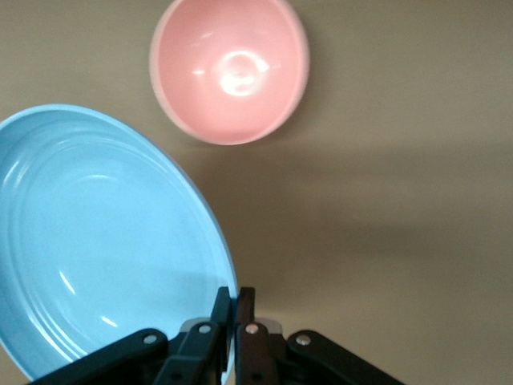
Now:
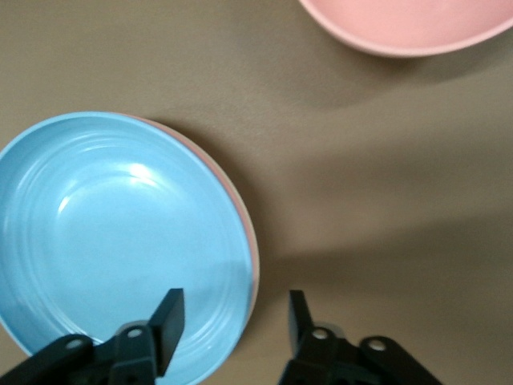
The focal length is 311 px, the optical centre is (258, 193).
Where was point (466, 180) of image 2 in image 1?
[259, 201]
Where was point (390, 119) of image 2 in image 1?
[224, 159]
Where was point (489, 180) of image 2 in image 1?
[270, 204]
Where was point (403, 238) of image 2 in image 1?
[223, 226]
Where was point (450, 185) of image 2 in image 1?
[250, 203]
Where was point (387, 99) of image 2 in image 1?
[224, 148]
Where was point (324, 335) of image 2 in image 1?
on the gripper
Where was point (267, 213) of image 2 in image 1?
hidden
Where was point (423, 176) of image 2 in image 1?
[237, 195]
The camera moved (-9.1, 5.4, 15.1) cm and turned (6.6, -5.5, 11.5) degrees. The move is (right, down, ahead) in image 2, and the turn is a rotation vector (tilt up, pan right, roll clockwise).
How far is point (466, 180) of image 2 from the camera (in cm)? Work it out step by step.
Match in image 1: (259, 201)
Lens distortion: small
Without the rotation = (259, 201) rotated by (-6.6, 5.5, -11.5) degrees = (294, 234)
Disparity in x = 294 − 466 = -172 px
Pixels from centre = 294 − 258 = 36 px
Depth = (focal length × move right − pixels from centre × move ahead) / disparity = (311 × (-9.1) − 36 × 15.1) / (-172) = (-2830.1 − 543.6) / (-172) = -3373.7 / (-172) = 19.6 cm
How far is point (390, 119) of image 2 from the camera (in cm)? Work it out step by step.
Match in image 1: (224, 159)
Lens distortion: small
Without the rotation = (224, 159) rotated by (-6.6, 5.5, -11.5) degrees = (251, 199)
Disparity in x = 251 − 390 = -139 px
Pixels from centre = 251 − 258 = -7 px
Depth = (focal length × move right − pixels from centre × move ahead) / disparity = (311 × (-9.1) − (-7) × 15.1) / (-139) = (-2830.1 − (-105.7)) / (-139) = -2724.4 / (-139) = 19.6 cm
